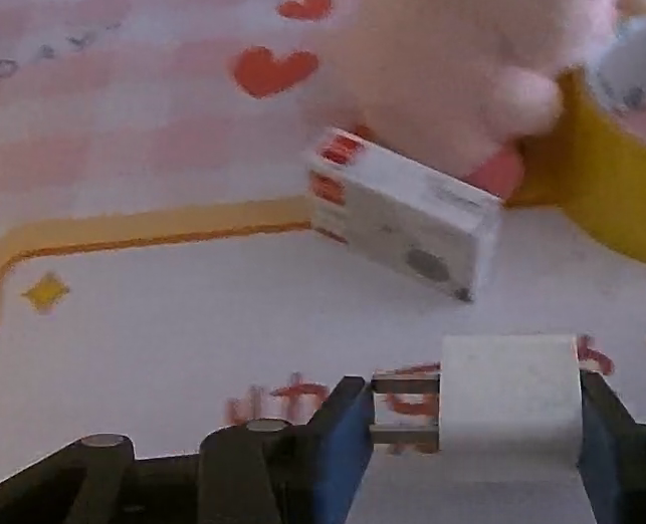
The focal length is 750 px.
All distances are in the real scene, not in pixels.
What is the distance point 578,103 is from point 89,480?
0.17 meters

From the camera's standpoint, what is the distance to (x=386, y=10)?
0.21 metres

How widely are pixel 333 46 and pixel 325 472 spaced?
0.21 metres

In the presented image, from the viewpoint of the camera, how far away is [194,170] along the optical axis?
9.64 inches

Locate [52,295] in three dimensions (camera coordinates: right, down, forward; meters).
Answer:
(-0.082, 0.011, 0.215)

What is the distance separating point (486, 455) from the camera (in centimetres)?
13.1

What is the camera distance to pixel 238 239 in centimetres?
22.4

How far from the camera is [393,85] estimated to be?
21.1 cm

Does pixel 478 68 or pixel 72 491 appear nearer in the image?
pixel 72 491

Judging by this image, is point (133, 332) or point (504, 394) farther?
point (133, 332)

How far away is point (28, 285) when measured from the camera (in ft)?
0.72

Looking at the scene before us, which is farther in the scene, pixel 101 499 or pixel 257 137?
pixel 257 137

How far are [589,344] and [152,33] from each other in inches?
8.51

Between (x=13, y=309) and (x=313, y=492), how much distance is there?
0.15m

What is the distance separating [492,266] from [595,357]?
40 millimetres

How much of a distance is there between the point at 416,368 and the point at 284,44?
15.5cm

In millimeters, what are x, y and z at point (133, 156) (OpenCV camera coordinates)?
(-66, -35, 252)

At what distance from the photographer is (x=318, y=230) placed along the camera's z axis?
0.22 m

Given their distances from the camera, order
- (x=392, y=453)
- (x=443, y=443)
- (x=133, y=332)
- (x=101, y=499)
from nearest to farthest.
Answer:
(x=101, y=499) < (x=443, y=443) < (x=392, y=453) < (x=133, y=332)

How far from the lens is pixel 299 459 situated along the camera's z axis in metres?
0.10

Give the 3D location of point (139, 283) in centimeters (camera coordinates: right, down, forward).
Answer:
(-5.4, 0.7, 21.6)

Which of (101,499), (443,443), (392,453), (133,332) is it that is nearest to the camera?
(101,499)

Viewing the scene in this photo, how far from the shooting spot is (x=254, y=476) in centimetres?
9.0
